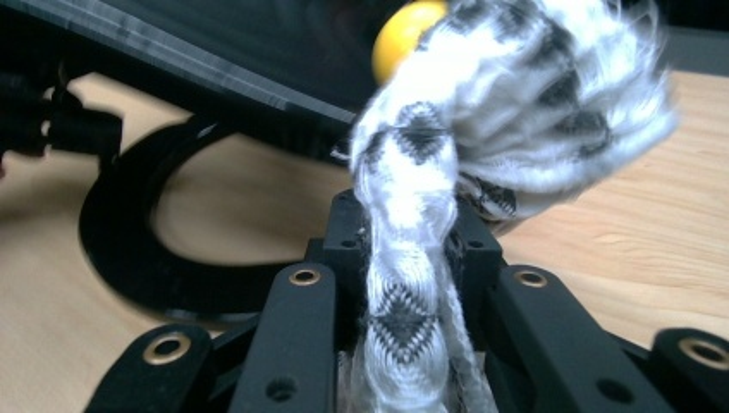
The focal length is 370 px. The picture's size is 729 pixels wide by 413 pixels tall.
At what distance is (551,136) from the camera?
0.09 meters

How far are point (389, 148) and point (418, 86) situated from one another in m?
0.01

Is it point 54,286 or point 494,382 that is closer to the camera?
point 494,382

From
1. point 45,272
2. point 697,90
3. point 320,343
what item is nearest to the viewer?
point 320,343

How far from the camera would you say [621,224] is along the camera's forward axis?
0.788 feet

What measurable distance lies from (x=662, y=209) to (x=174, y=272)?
0.32m

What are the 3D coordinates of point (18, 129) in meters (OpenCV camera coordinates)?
(-0.210, -0.047, 0.225)

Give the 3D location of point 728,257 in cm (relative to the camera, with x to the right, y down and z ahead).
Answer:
(21.3, 2.9, 21.6)

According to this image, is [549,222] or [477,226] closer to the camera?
[477,226]

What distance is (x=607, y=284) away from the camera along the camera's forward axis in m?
0.21

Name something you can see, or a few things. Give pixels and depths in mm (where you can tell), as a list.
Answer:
- yellow ball (404, 30)
- cloth (413, 198): 74 mm

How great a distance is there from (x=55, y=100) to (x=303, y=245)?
19.6cm

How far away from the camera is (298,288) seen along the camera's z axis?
71mm

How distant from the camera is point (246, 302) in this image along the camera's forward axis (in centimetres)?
20.8

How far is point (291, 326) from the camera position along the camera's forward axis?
0.06 m

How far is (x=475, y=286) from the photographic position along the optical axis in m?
0.08

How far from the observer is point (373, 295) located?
73 millimetres

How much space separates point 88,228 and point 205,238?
0.271ft
